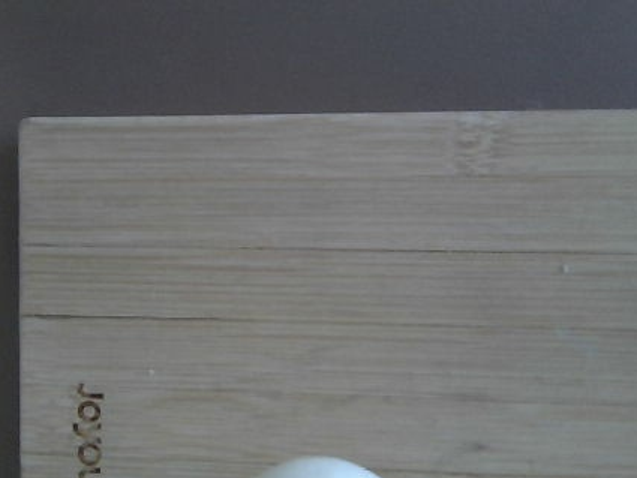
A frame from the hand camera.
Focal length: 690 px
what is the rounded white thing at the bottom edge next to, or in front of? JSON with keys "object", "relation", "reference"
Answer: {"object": "rounded white thing", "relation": "in front of", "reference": "wooden board"}
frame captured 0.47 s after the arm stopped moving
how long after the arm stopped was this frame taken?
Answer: It was taken 0.47 s after the arm stopped moving.
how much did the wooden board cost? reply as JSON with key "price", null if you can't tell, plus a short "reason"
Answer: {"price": null, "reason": "can't tell the price from the photo"}
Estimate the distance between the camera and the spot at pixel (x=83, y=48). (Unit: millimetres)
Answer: 232mm
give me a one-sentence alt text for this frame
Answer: A light wooden board with dark lettering on a dark grey surface, with a rounded white object partly in view at the bottom edge.
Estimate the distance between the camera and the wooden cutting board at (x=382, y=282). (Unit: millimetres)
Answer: 213mm
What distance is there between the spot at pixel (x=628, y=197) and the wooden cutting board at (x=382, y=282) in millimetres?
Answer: 76mm
